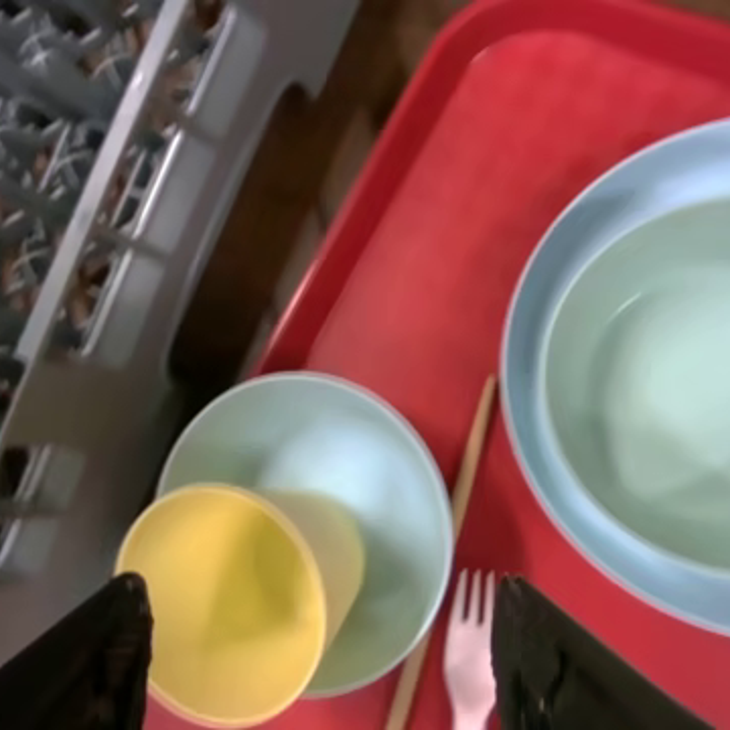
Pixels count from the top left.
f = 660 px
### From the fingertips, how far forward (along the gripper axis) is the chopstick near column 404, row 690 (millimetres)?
118 millimetres.

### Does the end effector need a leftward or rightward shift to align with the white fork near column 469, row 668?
Right.

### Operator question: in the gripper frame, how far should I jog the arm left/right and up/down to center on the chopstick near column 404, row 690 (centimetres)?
Right 3.4 centimetres, down 16.3 centimetres.

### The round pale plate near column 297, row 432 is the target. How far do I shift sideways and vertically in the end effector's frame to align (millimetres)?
Left 11 millimetres, down 76 millimetres.

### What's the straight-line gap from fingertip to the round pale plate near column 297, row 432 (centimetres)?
19.3 centimetres.

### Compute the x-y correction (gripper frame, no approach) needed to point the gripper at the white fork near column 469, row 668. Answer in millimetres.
Right 59 millimetres, down 147 millimetres.

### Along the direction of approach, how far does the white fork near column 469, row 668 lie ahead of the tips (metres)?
0.116 metres.

